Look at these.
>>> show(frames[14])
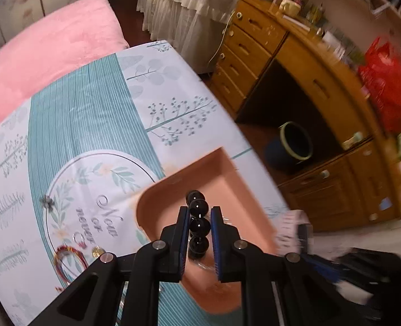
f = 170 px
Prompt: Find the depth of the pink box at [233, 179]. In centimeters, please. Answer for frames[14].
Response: It's 22.2 cm away.

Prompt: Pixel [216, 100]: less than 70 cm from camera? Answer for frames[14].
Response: yes

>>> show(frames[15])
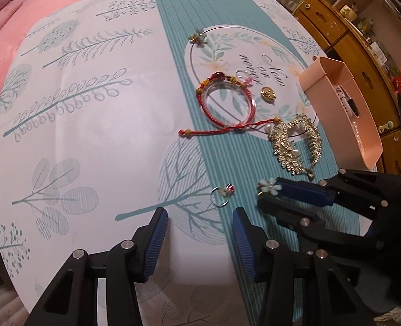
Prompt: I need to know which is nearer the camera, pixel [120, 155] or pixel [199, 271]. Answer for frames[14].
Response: The closer one is pixel [199, 271].

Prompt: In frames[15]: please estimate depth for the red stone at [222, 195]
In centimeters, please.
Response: Maybe 14.5 cm.

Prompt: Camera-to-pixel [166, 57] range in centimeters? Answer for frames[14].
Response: That's 32.4 cm.

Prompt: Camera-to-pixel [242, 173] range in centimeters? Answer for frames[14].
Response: Depth: 25.9 cm.

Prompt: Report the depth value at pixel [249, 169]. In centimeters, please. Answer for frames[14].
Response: It's 26.4 cm away.

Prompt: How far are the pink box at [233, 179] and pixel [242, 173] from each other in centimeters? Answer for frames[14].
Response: 4.3 cm

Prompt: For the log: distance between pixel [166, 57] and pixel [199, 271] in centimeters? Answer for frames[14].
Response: Looks like 40.1 cm.

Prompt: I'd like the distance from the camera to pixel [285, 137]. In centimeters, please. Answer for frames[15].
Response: Maybe 16.2 cm.

